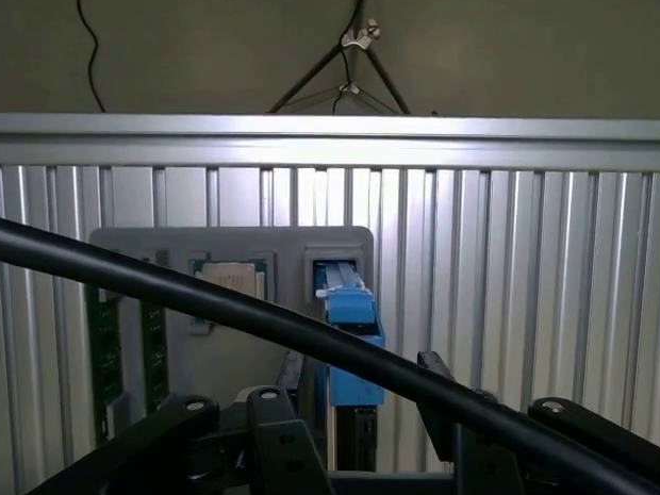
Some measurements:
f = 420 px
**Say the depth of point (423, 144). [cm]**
Roughly 30.7 centimeters.

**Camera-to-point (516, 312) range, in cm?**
Roughly 31.5 centimeters.

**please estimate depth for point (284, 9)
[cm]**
Roughly 111.6 centimeters.

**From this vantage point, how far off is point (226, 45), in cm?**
Roughly 111.7 centimeters.

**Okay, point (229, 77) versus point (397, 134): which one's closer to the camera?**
Point (397, 134).

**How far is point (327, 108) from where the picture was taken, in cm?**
Roughly 104.2 centimeters.

